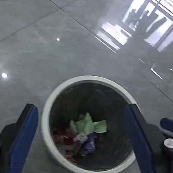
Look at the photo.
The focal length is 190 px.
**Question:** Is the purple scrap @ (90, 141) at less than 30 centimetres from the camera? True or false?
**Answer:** False.

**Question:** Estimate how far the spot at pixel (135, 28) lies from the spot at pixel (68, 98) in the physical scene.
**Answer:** 80.5 centimetres.

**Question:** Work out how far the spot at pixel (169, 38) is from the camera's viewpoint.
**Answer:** 118.4 centimetres.

